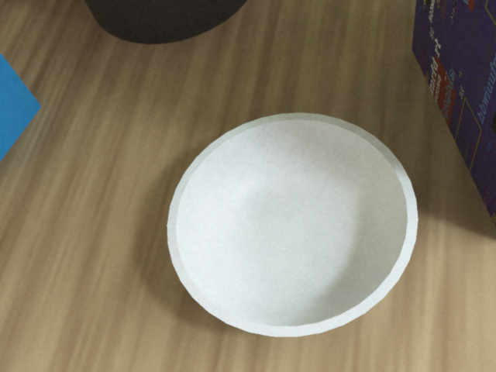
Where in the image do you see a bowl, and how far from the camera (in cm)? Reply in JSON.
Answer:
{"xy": [292, 225], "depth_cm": 20.3}

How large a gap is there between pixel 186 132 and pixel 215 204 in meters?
0.045

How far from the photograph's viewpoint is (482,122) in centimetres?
18.1

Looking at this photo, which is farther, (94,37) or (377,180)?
(94,37)

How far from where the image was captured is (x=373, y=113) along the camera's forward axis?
22.6cm

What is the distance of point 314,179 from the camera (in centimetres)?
20.9

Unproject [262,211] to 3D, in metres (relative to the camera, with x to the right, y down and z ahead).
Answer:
(0.005, 0.009, 0.208)

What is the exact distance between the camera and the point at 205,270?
19.0 centimetres

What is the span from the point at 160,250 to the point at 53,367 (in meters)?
0.053

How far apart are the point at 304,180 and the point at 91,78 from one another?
0.116 m

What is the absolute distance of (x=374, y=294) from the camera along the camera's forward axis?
16.6cm

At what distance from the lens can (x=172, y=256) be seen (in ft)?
0.603

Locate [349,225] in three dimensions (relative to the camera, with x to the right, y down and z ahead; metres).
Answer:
(0.035, 0.014, 0.199)

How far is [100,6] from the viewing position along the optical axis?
0.258 metres

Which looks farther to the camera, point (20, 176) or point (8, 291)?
point (20, 176)

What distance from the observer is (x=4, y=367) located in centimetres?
19.9

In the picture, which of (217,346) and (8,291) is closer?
(217,346)
